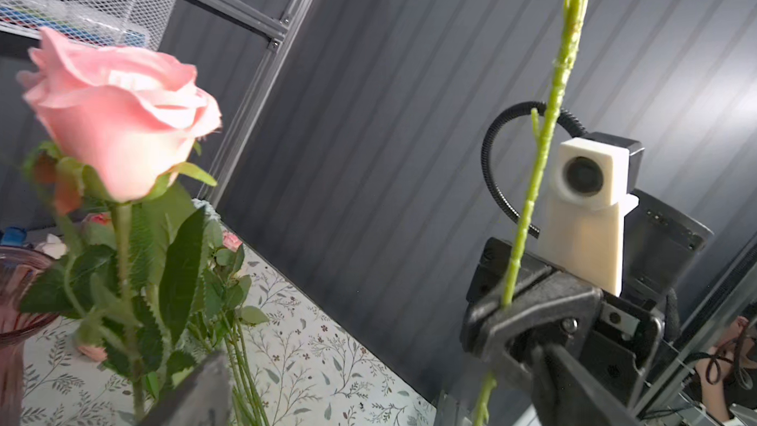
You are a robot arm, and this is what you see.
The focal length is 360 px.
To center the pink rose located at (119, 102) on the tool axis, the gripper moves 9.0 centimeters to the left and 4.8 centimeters up.
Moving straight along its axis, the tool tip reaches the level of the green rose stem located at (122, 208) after 6.9 centimeters.
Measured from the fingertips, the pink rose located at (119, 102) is 11.9 centimeters away.
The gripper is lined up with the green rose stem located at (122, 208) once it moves 10.9 centimeters to the left and 0.2 centimeters up.
